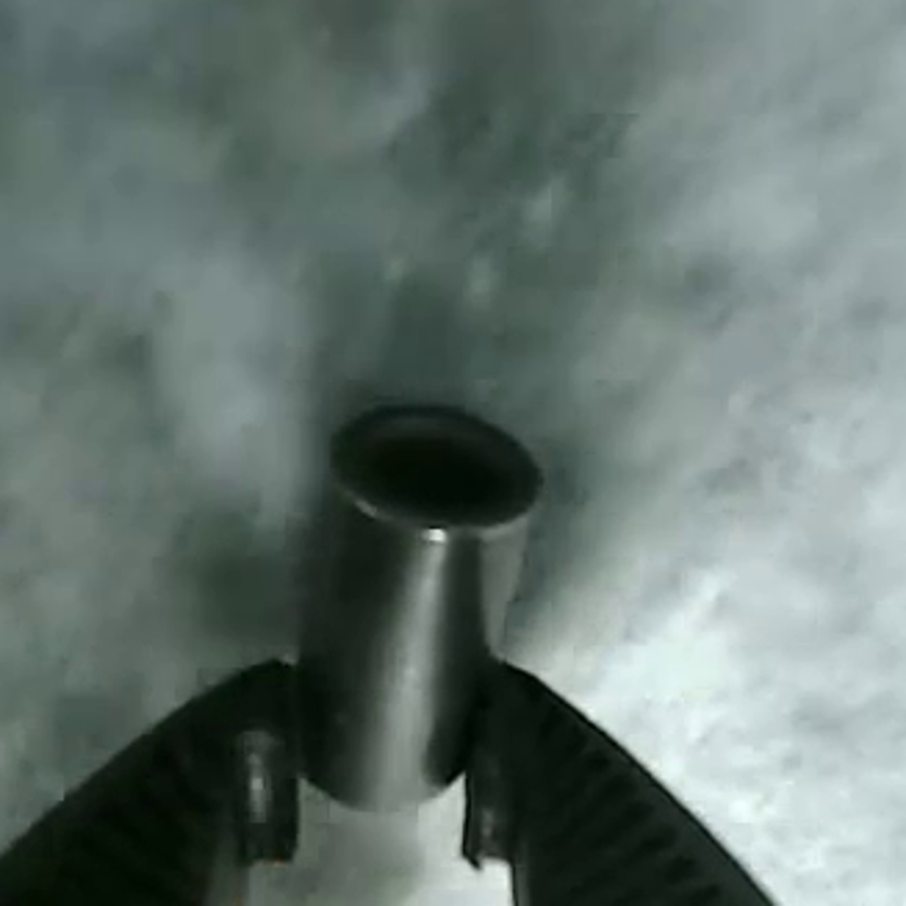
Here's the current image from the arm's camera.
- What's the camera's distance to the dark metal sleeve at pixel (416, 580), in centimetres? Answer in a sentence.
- The range from the camera to the dark metal sleeve at pixel (416, 580) is 9.8 cm.
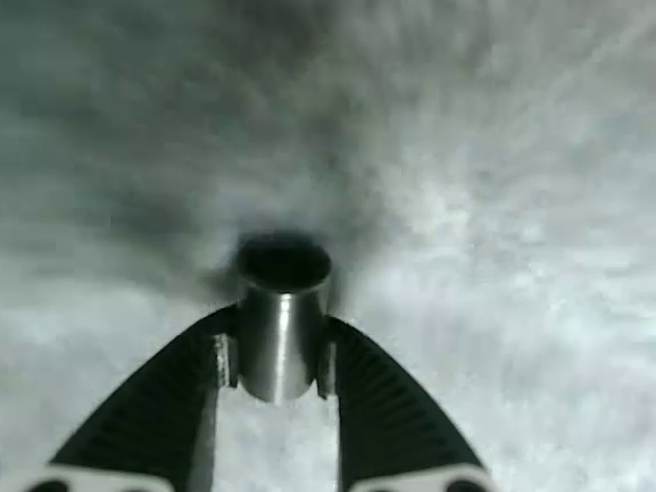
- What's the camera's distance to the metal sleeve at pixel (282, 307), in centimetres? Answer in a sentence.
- The range from the camera to the metal sleeve at pixel (282, 307) is 10.7 cm.
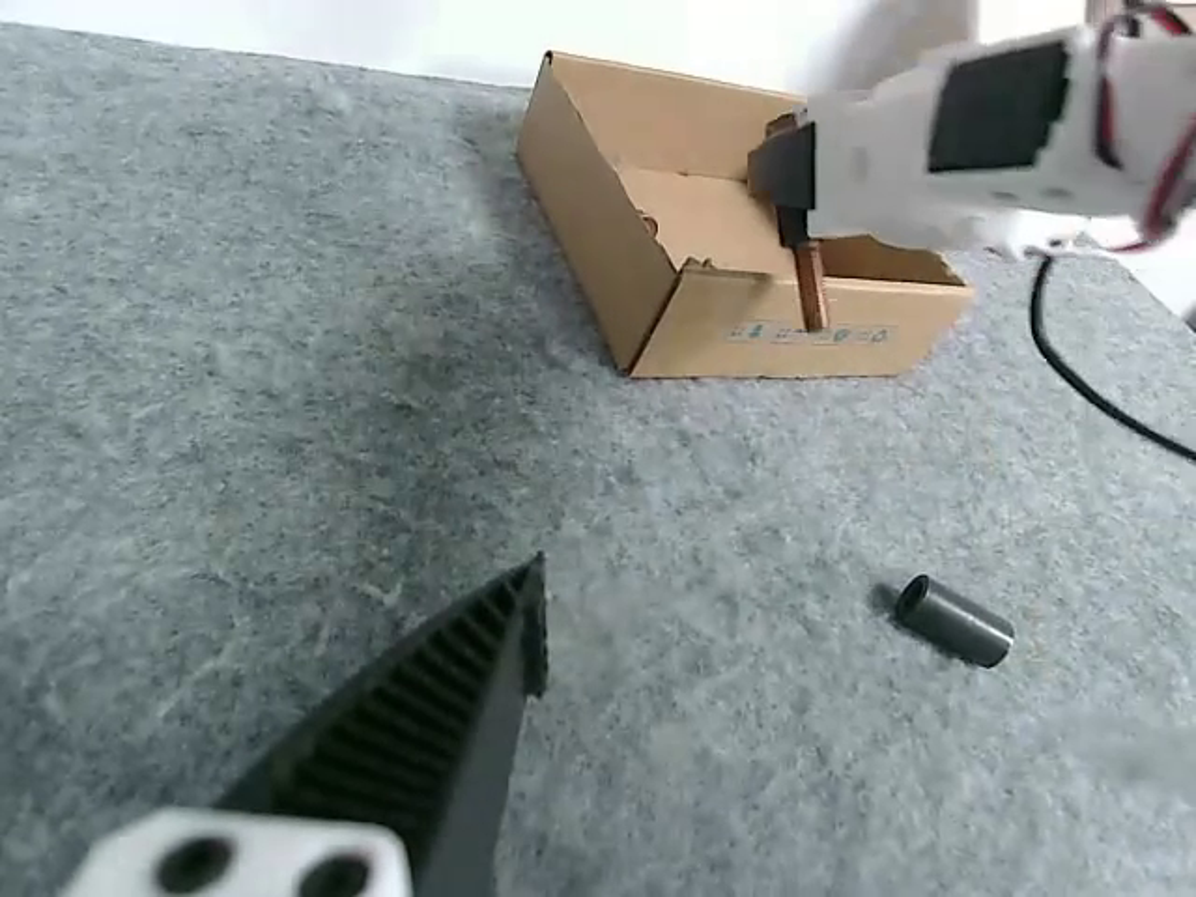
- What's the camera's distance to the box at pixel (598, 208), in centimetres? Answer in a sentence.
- The range from the camera to the box at pixel (598, 208) is 33.1 cm.
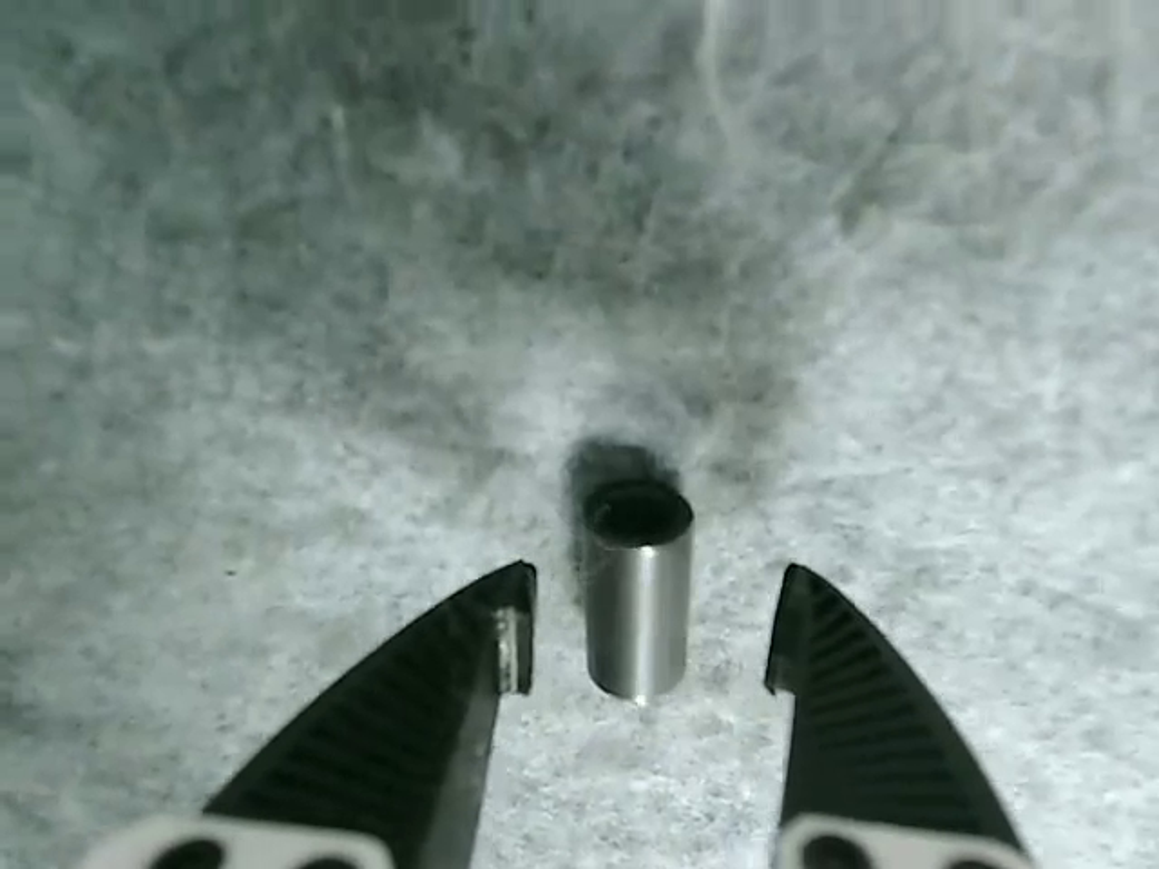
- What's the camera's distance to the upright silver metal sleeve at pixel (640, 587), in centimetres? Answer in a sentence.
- The range from the camera to the upright silver metal sleeve at pixel (640, 587) is 12.6 cm.
